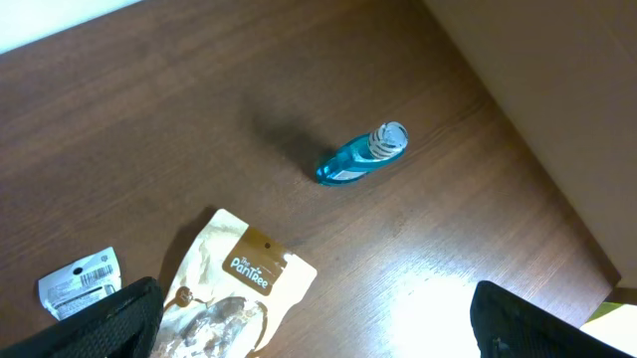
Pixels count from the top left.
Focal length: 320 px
Which direction, right or left, is a sideways-moving arm going if it passes over the blue bottle at x=372, y=150 before the cream packet at x=242, y=279?
a. left
b. right
-> a.
From the camera's view, which side of the blue bottle at x=372, y=150 should you push, right or left, to slide it away from the barcode at x=103, y=271?
a. left
b. right
-> a.
After turning the printed photo 360 degrees, which side of the barcode at x=103, y=271 is the cream packet at x=242, y=279 on, right or left?
a. right
b. left
-> a.
With y measured upward from the image's bottom edge, which of the cream packet at x=242, y=279 or the blue bottle at x=372, y=150 comes first when sorting by y descending?
a. the blue bottle
b. the cream packet
-> a.
Scanning upward from the bottom edge of the image, which of the cream packet at x=242, y=279 or the blue bottle at x=372, y=150 do you hit first?
a. the blue bottle
b. the cream packet
-> b.
